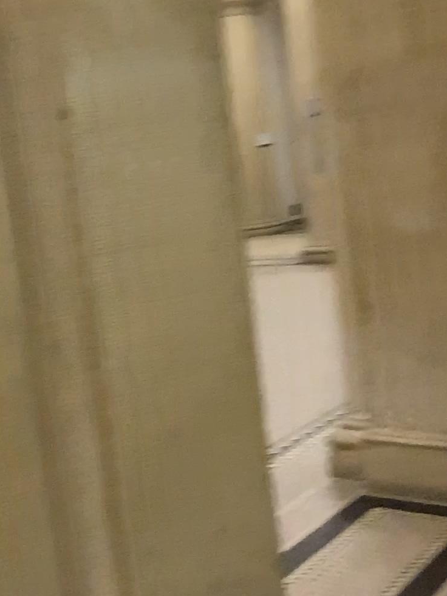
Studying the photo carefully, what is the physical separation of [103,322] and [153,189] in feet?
0.97

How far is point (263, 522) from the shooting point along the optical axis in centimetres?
219

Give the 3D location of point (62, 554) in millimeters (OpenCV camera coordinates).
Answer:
(-306, 487, 1840)

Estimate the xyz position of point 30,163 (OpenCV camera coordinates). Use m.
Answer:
(-0.34, -0.24, 1.68)

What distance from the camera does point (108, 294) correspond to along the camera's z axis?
1764 mm

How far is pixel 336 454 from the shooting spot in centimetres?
439

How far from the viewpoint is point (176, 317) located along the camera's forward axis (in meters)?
1.93

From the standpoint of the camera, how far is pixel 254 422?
216 centimetres

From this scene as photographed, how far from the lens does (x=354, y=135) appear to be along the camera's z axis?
4.05 metres

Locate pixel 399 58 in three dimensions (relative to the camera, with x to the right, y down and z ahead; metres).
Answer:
(0.69, -0.95, 3.86)

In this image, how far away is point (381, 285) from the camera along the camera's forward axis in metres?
4.08

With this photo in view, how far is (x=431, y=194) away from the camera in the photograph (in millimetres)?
3896

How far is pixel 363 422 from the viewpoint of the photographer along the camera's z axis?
4.28 m
